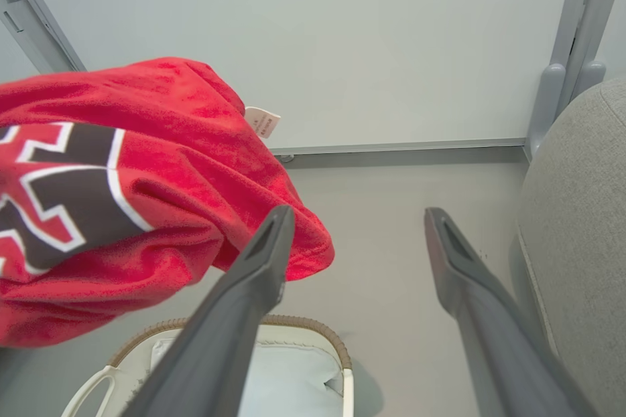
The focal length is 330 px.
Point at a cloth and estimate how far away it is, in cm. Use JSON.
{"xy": [119, 181], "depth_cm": 11.9}
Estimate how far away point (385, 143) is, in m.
0.745
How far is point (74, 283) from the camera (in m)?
0.116
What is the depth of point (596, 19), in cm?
52.6
